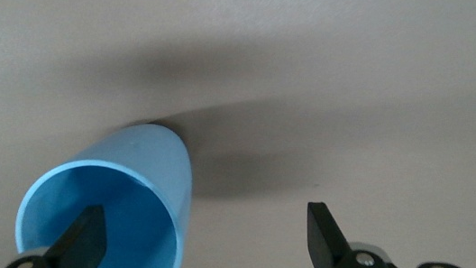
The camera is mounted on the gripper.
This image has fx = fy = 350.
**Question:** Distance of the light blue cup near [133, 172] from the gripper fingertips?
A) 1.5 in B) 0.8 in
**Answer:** A)

